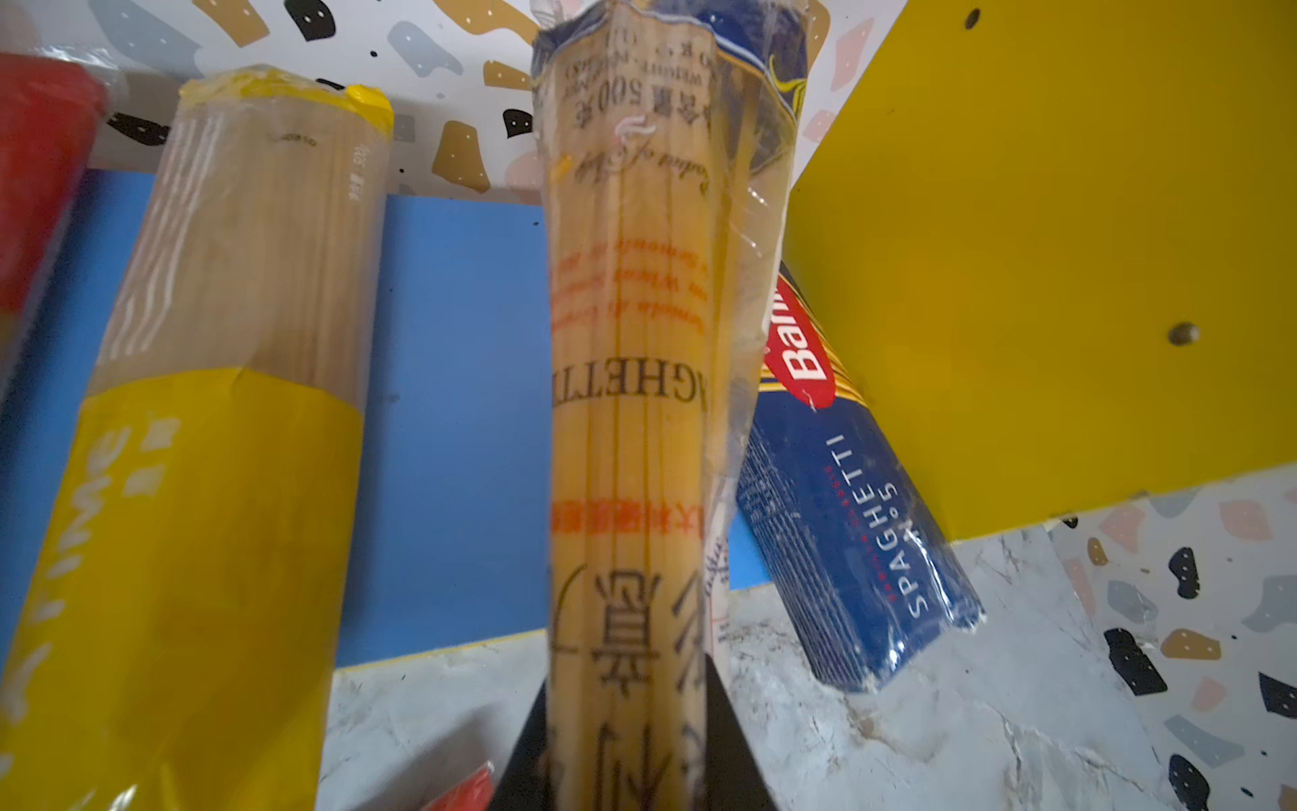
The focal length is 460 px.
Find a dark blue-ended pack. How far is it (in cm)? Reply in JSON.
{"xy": [871, 581], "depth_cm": 16.8}
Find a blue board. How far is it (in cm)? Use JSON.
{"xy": [448, 581], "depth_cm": 16.6}
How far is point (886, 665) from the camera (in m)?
0.163
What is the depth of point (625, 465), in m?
0.067
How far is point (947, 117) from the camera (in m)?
0.176
